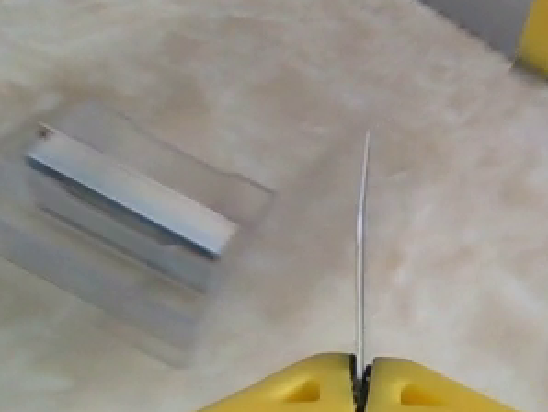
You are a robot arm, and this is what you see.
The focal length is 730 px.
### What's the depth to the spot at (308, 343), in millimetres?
358

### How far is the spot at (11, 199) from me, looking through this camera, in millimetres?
360

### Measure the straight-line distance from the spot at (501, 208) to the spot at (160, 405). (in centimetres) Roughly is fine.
27

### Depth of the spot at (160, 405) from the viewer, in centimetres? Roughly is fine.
32

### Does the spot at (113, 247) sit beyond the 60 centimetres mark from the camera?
No.

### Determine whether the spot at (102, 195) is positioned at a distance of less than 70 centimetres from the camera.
Yes.

